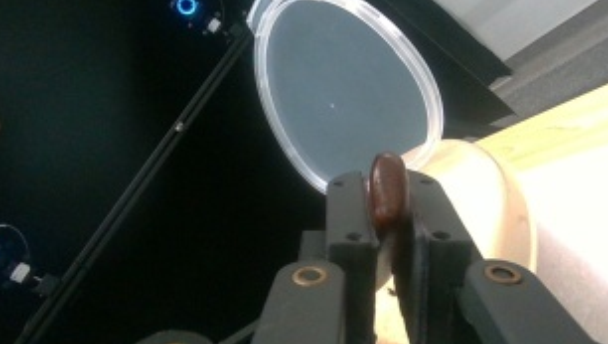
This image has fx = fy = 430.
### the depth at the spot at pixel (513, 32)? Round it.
About 6 feet.

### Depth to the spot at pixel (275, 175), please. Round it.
About 5 feet.

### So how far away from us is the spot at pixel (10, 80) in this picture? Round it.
About 4 feet.

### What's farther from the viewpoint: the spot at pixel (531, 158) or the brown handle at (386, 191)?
The spot at pixel (531, 158).

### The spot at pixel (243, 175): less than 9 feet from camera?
Yes.

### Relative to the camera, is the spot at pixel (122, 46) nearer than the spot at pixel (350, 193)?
No.

